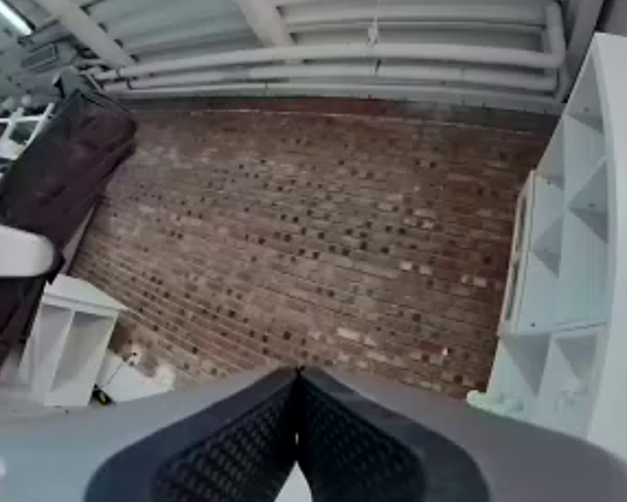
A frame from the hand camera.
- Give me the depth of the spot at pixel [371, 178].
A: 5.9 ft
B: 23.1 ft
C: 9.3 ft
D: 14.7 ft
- A: 5.9 ft
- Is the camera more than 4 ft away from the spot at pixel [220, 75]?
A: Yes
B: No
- A: Yes
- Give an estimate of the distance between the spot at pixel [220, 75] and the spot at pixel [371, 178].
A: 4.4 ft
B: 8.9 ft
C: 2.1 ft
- A: 4.4 ft
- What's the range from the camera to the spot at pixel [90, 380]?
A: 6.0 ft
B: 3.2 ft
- A: 6.0 ft
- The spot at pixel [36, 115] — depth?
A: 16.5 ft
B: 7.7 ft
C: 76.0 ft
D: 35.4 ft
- B: 7.7 ft
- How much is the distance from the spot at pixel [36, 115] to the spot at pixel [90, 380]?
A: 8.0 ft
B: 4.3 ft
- A: 8.0 ft
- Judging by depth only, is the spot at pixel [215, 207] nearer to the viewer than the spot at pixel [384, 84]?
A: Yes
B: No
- B: No
